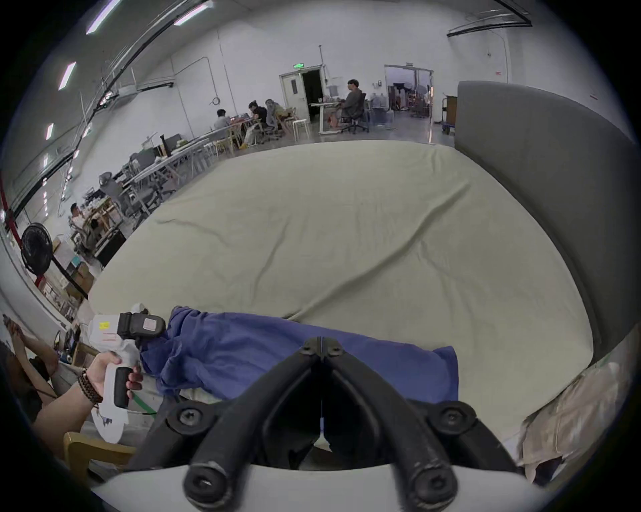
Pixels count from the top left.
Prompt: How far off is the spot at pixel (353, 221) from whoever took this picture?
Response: The camera is 0.486 m from the spot at pixel (353, 221).

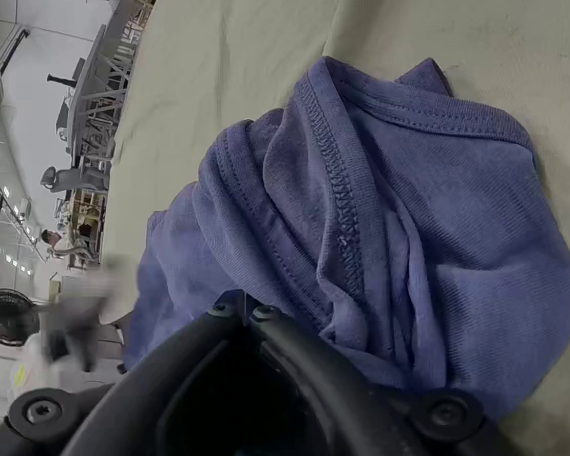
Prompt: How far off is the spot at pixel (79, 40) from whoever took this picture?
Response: The camera is 5.756 m from the spot at pixel (79, 40).

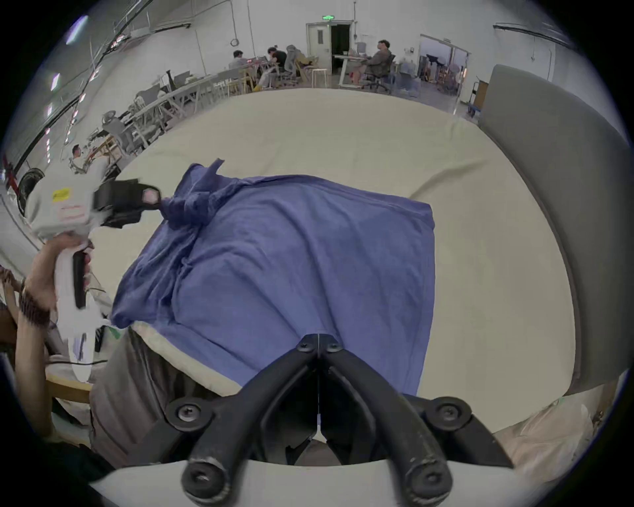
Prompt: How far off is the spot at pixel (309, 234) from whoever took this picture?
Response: The camera is 0.279 m from the spot at pixel (309, 234).

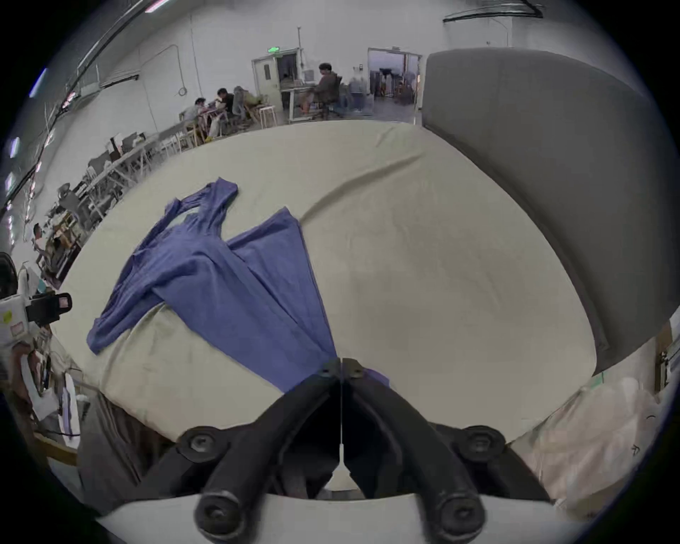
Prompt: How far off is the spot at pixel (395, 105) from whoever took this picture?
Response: The camera is 4.983 m from the spot at pixel (395, 105).

